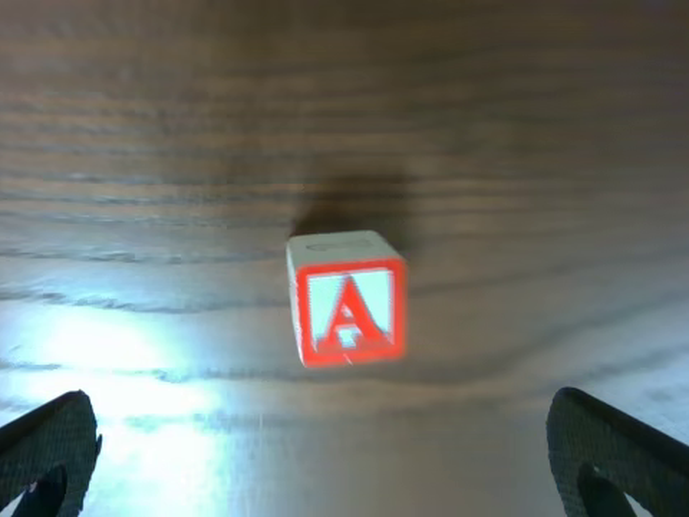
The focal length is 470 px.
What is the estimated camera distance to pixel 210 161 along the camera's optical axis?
0.139m

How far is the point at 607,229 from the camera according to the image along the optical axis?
17.2 centimetres

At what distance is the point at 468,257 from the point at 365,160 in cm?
5.0

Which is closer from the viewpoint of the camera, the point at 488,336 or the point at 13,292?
the point at 13,292

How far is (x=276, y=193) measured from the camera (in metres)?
0.145

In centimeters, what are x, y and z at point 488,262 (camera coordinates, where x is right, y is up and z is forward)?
(5.0, -0.1, 16.6)

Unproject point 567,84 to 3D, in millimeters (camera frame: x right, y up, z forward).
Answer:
(71, 56, 153)

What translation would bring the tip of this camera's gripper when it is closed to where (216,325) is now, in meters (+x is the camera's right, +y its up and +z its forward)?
(-0.037, 0.012, 0.059)

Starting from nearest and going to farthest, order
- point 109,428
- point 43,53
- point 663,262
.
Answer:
point 43,53, point 109,428, point 663,262

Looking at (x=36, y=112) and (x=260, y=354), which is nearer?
(x=36, y=112)

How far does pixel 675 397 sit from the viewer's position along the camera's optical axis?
20.1 centimetres

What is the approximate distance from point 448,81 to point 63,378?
0.158 m

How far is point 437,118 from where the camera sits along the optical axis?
149 mm

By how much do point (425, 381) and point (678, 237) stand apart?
0.107 m

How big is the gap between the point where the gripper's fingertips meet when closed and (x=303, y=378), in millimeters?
72

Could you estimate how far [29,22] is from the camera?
0.392 ft

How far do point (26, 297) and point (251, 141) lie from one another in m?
0.087

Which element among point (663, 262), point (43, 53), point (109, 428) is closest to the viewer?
point (43, 53)

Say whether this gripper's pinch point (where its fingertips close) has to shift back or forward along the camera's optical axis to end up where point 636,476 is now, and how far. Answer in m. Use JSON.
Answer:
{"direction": "back", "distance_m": 0.025}

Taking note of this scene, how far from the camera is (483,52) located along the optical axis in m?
0.145

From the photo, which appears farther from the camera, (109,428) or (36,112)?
(109,428)

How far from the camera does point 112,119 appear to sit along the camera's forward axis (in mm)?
130

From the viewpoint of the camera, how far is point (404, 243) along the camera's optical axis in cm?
15.8

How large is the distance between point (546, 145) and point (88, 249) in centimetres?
15.1

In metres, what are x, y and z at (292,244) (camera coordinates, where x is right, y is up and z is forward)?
(-0.016, 0.004, 0.144)

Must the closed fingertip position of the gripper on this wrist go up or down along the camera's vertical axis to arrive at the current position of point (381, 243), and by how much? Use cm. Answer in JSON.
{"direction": "up", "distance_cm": 3.9}

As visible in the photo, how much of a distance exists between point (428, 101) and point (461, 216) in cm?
3.9
